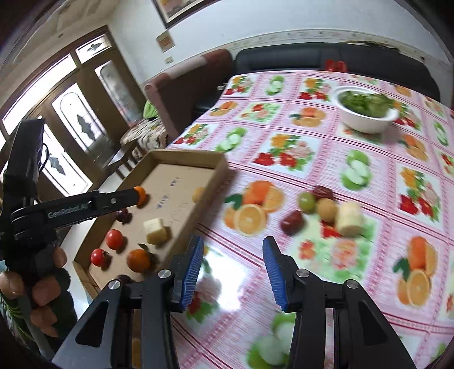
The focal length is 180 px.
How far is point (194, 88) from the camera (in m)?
1.274
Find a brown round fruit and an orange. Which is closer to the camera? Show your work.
Brown round fruit: at (138, 260), depth ~ 19.1 cm
Orange: at (249, 220), depth ~ 22.4 cm
Comparison: 19.1 < 22.4
Closer: brown round fruit
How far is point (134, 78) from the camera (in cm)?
234.6
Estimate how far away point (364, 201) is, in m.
0.181
